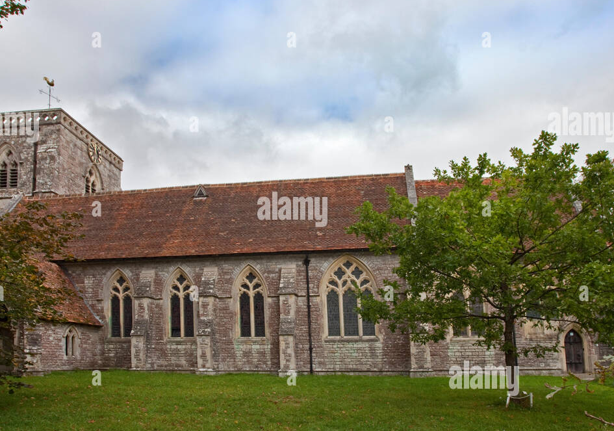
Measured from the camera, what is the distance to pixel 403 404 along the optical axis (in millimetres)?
13981

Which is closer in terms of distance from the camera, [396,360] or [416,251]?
[416,251]

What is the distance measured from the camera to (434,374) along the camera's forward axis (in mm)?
20078

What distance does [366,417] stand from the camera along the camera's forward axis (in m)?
12.2

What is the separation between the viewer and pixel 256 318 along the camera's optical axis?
71.0 feet

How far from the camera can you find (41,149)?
29.4m

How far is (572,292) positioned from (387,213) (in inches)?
187

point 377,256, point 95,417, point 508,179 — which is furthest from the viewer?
point 377,256

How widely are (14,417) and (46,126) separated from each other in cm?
2298

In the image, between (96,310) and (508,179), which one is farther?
(96,310)

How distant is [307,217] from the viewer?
76.8 feet

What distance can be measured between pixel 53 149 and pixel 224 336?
1642cm

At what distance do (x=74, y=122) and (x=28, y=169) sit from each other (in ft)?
13.0

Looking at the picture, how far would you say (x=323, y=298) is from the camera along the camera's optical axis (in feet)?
70.3

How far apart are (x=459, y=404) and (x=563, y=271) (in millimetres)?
4598

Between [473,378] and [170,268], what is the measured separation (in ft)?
43.3

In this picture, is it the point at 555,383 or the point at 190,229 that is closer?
the point at 555,383

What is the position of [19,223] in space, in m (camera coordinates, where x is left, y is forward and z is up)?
(6.75, 11.80, -0.19)

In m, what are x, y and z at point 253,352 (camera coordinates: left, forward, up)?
(2.25, 21.04, -5.73)

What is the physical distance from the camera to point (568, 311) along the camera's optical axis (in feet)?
38.4

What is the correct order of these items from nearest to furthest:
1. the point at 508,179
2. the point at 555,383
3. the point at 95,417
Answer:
the point at 95,417, the point at 508,179, the point at 555,383

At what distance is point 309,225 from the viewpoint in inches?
900

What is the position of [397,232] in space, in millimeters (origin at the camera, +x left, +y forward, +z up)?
(-2387, 13623, -457)
